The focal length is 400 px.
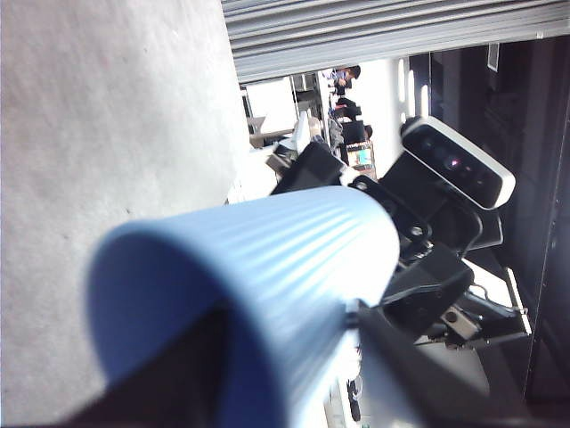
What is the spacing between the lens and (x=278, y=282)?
0.104m

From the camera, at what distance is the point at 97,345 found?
0.409 feet

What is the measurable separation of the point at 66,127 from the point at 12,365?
0.168 m

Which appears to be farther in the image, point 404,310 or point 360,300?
point 404,310

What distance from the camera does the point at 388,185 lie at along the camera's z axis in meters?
0.264

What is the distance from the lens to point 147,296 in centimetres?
12.1

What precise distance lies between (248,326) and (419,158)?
0.183 meters

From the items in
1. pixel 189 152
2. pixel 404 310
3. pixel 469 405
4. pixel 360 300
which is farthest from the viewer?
pixel 189 152

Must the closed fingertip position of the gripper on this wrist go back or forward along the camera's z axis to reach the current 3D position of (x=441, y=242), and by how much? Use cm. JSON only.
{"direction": "forward", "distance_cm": 11.5}

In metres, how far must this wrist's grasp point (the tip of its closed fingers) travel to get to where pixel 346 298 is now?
0.017

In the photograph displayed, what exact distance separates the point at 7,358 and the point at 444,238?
0.883 feet

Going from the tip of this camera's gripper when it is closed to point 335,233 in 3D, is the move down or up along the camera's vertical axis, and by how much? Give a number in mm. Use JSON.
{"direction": "up", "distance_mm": 23}

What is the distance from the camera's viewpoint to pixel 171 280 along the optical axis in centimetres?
12.0

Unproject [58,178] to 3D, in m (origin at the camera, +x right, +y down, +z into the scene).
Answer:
(-0.167, -0.026, 0.290)

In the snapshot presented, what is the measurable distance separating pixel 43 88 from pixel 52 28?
5.2 cm

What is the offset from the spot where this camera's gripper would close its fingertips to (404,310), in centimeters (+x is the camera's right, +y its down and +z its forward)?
(6.2, 2.4, 10.2)

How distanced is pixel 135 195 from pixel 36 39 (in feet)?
0.500

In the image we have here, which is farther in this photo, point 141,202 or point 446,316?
point 141,202

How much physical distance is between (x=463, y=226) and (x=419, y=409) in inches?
7.93

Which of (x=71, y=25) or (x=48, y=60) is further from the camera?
(x=71, y=25)

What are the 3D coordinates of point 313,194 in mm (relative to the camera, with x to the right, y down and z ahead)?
(9, -8, 167)

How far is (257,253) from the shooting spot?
107mm

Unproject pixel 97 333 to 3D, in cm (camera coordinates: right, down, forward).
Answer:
(-6.0, 3.7, 12.5)

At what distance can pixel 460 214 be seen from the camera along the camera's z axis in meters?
0.252

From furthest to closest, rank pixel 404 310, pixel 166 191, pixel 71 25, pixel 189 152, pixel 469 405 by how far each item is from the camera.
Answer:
pixel 189 152
pixel 166 191
pixel 71 25
pixel 404 310
pixel 469 405

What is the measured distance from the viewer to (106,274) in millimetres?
122

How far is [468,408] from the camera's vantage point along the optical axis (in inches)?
2.71
